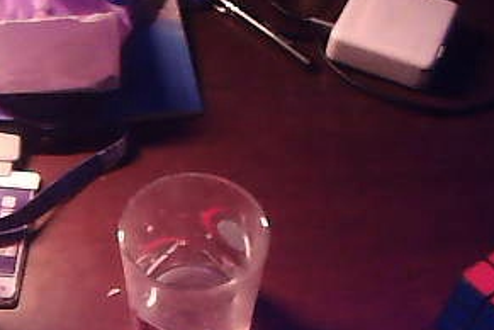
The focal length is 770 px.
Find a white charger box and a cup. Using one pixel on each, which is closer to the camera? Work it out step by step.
White charger box: pixel (391, 29), depth ≈ 58.2 cm
Cup: pixel (192, 227), depth ≈ 45.8 cm
Compare the depths: 45.8 < 58.2
Closer to the camera: cup
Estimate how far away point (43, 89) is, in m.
0.562
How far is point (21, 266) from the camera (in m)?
0.505
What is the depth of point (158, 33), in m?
0.619
